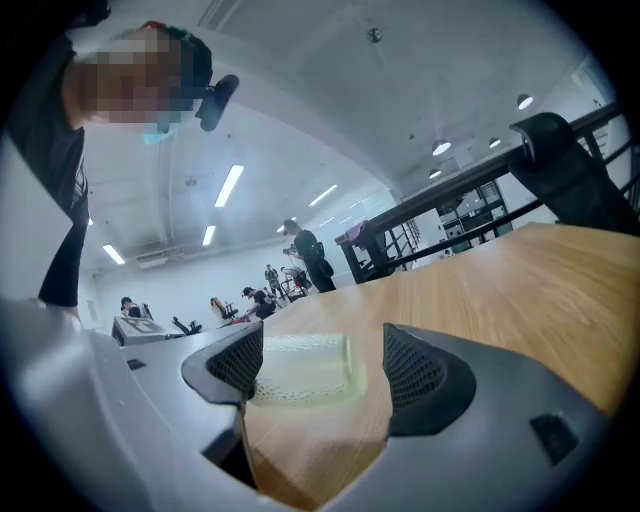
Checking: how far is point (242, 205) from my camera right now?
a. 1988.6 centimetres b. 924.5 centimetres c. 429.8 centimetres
c. 429.8 centimetres
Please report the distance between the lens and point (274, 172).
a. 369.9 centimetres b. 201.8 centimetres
a. 369.9 centimetres
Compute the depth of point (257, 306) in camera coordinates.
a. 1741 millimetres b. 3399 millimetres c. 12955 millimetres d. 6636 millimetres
b. 3399 millimetres
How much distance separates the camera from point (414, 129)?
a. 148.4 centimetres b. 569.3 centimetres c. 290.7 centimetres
c. 290.7 centimetres
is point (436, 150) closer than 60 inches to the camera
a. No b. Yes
a. No
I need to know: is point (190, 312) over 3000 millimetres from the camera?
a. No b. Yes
b. Yes
